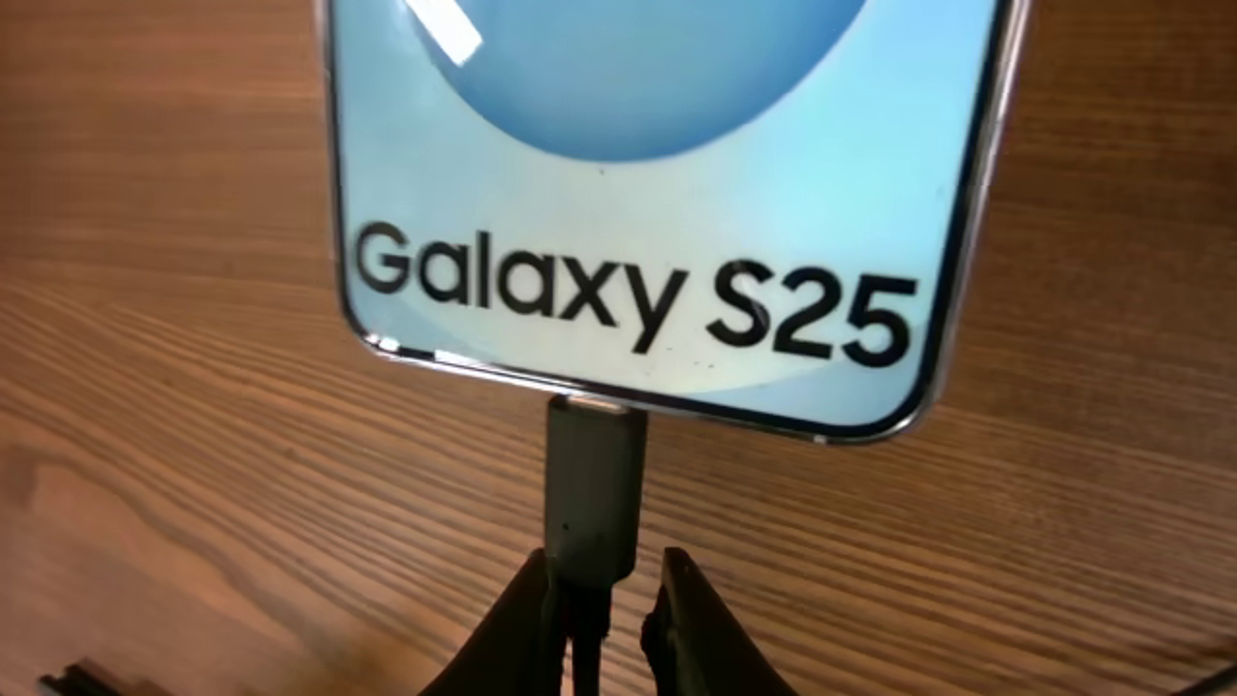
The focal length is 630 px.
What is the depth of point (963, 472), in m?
0.195
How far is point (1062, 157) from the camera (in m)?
0.183
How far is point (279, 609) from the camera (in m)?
0.317
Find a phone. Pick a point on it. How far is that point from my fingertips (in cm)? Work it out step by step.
Where the fingertips would meet: pixel (611, 576), depth: about 9.5 cm
Phone: pixel (663, 182), depth: about 6.2 cm
Forward = object depth - fingertip depth = 6.2 - 9.5 = -3.3 cm
Right of the fingertips: about 0.5 cm
Down from the fingertips: about -5.1 cm
Distance = sqrt(forward^2 + right^2 + down^2) = sqrt((-3.3)^2 + 0.5^2 + (-5.1)^2) = 6.1 cm
